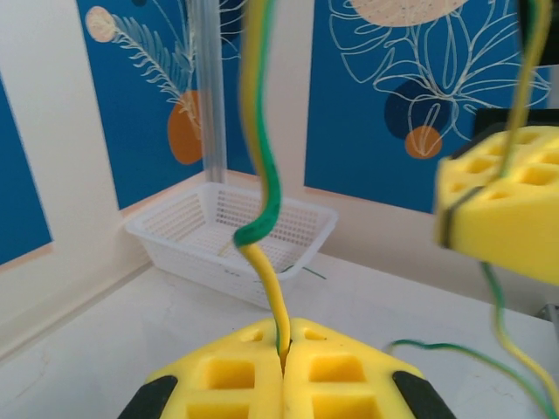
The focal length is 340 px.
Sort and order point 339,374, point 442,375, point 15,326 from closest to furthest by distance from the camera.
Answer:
point 339,374 < point 442,375 < point 15,326

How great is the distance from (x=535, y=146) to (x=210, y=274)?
529 mm

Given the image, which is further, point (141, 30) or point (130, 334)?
point (141, 30)

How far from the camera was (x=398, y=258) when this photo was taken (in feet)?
2.352

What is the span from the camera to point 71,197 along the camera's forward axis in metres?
0.544

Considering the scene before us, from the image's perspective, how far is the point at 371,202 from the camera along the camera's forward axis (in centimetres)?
70.0

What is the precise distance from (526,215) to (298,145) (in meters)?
0.647

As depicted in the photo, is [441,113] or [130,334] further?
[441,113]

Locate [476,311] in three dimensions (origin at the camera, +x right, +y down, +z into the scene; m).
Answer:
(0.342, 0.178, 0.593)

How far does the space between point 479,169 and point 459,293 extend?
2.140ft

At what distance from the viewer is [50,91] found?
48.1 centimetres

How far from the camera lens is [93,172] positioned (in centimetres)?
57.0

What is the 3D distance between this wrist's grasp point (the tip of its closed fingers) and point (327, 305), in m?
0.529

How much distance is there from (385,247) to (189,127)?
1.626 feet

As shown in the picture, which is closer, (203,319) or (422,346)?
(422,346)

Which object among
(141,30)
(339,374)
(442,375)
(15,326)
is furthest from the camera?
(141,30)

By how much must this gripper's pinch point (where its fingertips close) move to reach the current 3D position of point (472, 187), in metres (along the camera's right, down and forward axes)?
(0.063, -0.042, 0.020)

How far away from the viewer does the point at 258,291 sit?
1.807 ft

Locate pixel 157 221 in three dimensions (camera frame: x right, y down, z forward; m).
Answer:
(-0.248, 0.025, 0.694)

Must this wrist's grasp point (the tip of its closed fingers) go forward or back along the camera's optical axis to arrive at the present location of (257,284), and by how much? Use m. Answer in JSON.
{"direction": "forward", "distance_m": 0.443}

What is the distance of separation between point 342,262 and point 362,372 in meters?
0.667

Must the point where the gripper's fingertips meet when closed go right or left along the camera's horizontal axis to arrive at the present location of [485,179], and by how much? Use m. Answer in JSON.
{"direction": "right", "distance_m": 0.068}

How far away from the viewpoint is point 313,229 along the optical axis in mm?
722

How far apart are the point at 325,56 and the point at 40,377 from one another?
677mm

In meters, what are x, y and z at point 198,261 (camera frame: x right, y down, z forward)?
(-0.136, 0.088, 0.575)

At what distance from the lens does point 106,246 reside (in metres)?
0.625

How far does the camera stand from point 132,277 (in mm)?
665
